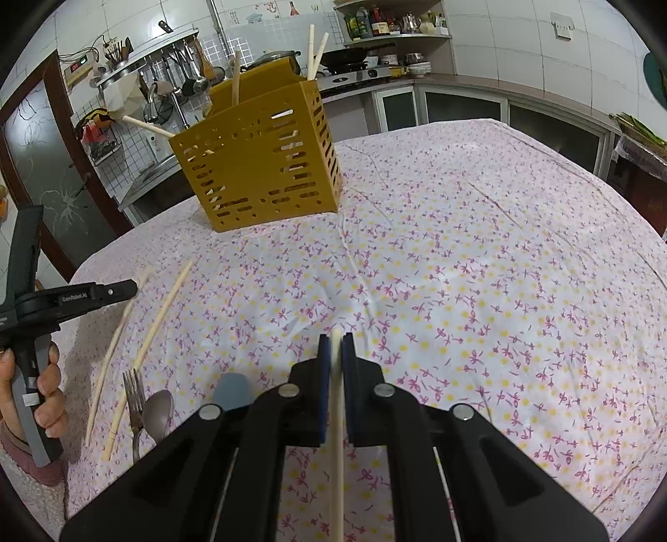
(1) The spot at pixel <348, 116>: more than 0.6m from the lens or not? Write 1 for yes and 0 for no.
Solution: 1
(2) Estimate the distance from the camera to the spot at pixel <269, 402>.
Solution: 0.071m.
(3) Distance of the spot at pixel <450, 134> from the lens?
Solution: 0.331m.
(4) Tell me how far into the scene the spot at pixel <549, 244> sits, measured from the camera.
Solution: 0.150m.
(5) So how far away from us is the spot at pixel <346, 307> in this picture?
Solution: 0.164m.
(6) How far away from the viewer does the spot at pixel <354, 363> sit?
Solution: 0.097m.
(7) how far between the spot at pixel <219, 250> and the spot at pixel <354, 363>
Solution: 0.211m.
